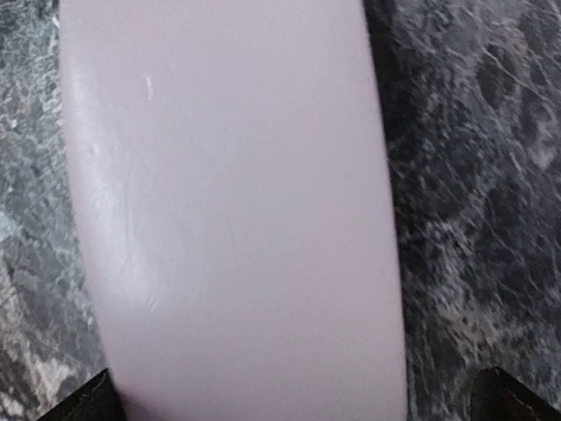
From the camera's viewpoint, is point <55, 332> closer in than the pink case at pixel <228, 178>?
no
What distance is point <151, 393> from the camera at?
about 0.082 meters
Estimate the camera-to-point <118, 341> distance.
about 0.081 meters
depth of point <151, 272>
about 0.079 meters
